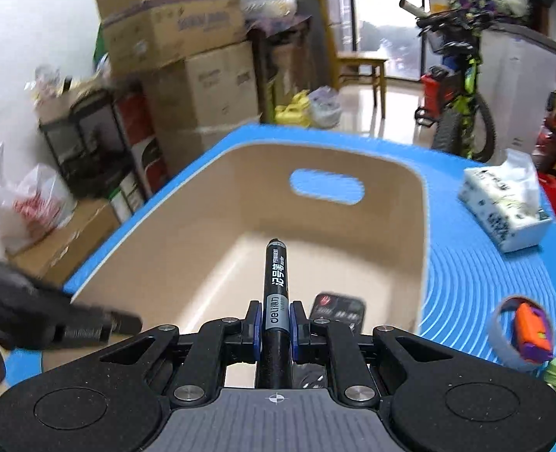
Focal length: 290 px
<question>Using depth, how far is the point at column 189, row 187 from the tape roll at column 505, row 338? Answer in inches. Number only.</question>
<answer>13.0</answer>
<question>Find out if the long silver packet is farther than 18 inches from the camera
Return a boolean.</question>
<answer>not found</answer>
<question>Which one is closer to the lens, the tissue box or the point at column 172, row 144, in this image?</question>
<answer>tissue box</answer>
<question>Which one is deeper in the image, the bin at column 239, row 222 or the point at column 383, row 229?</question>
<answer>bin at column 239, row 222</answer>
